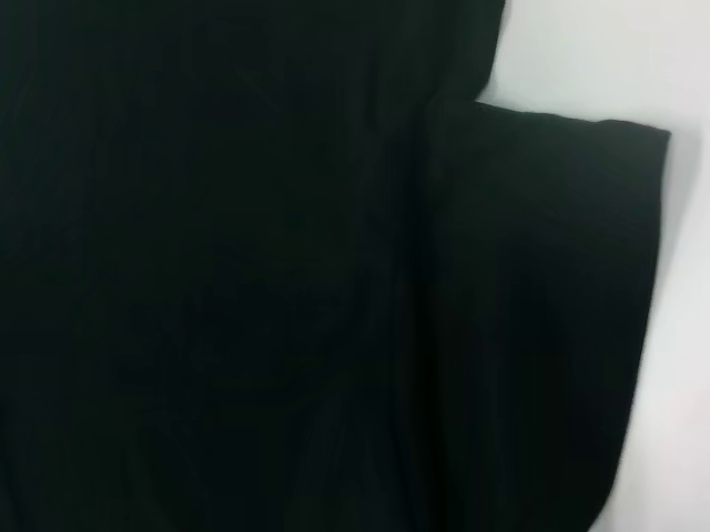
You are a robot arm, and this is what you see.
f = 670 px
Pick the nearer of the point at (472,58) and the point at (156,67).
The point at (472,58) is nearer the lens.
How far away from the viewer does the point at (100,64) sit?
I'd say 385 mm.
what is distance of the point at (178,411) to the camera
300 mm.
